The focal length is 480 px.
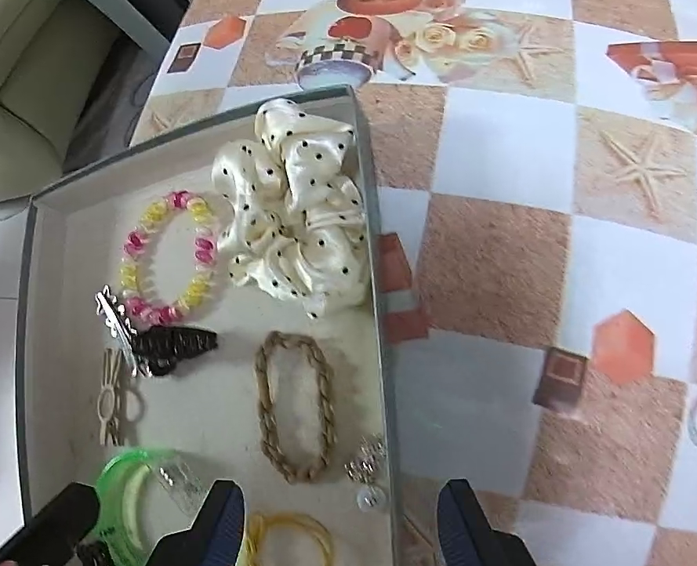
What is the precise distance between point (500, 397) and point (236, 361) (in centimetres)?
12.4

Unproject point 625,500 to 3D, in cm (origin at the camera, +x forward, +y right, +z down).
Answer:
(16.7, 12.1, 8.8)

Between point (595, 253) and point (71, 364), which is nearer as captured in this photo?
point (595, 253)

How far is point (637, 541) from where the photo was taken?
0.161 m

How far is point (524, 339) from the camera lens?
198 millimetres

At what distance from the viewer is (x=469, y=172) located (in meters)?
0.224

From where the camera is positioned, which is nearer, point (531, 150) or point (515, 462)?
point (515, 462)

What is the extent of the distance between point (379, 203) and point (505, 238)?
2.44 inches

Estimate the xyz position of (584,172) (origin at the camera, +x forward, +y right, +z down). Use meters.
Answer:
(0.209, 0.112, -0.057)

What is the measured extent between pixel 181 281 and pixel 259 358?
68 mm

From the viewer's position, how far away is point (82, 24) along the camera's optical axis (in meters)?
0.849

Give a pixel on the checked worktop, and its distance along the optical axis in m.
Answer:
[626, 244], 0.195 m

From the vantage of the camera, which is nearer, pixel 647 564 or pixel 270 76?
pixel 647 564

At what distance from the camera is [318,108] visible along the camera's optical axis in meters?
0.219

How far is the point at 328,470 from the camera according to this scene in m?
0.203

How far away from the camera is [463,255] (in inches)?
8.46

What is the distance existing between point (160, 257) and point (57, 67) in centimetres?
87.2

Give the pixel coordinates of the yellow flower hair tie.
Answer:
(288, 565)

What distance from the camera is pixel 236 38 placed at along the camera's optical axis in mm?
290
